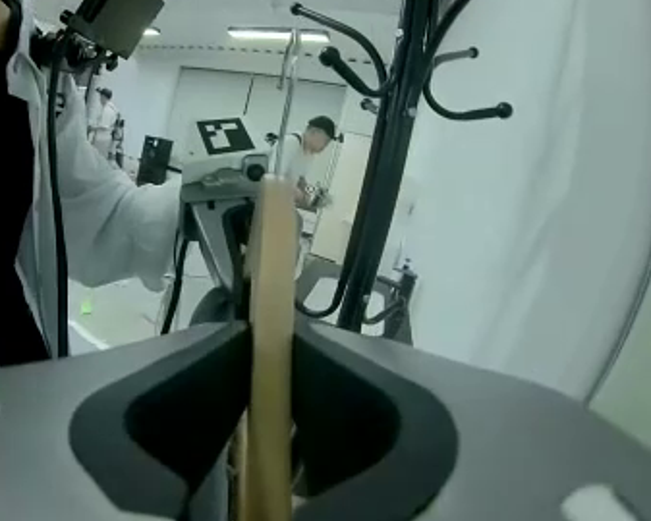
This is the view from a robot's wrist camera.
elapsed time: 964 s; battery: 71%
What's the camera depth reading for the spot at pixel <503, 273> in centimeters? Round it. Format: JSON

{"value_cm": 57}

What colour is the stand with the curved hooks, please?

Black

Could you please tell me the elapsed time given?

964 s

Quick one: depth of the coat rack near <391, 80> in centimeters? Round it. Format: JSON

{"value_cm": 32}

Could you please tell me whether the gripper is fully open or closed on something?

Closed on an object

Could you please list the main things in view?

Gripper, hooked stand, people, black-and-white marker, ceiling light, curtain

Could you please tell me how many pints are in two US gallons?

There are 16 US pints in two US gallons.

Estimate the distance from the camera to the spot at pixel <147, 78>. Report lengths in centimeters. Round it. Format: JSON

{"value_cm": 431}

